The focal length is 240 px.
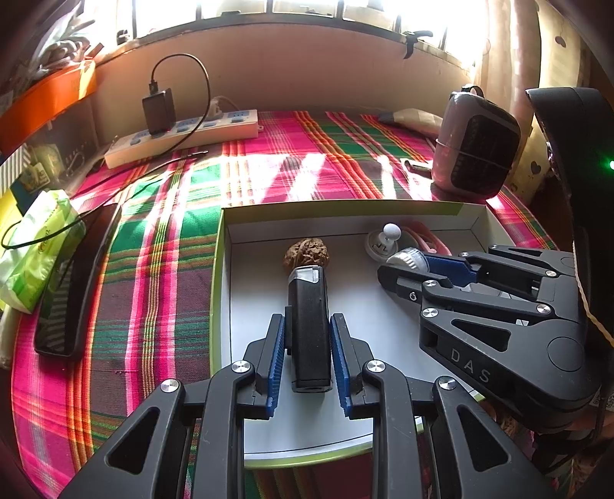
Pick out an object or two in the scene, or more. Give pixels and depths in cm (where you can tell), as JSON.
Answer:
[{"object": "pink-and-green plaid tablecloth", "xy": [161, 268], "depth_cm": 15.6}, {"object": "wrinkled brown walnut", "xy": [307, 251], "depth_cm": 14.4}, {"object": "green tissue pack", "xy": [37, 250]}, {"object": "dark phone", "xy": [73, 284]}, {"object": "white power strip", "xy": [180, 136], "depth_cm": 26.7}, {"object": "black charger", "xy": [158, 111], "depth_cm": 24.3}]

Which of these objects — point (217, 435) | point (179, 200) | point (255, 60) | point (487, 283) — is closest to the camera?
point (217, 435)

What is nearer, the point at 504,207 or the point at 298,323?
the point at 298,323

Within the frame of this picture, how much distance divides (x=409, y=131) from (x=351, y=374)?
1.591 ft

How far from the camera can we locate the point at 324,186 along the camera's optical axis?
23.2 cm

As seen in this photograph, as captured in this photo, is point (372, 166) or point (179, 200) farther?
point (372, 166)

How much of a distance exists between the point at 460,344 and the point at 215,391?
0.280ft

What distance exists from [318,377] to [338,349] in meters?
0.018

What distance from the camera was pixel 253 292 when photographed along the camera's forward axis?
0.150 metres

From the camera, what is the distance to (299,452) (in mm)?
90

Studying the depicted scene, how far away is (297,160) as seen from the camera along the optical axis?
262mm

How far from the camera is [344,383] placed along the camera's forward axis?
72mm

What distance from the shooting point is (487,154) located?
0.197 metres

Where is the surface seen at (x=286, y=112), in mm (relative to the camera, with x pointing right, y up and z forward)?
(-39, 287, 392)

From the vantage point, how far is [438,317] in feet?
0.280

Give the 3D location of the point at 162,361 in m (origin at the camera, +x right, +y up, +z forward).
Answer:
(-0.088, -0.061, 0.116)

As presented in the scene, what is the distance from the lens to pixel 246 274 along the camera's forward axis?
0.158 meters

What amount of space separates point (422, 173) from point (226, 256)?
0.883 ft
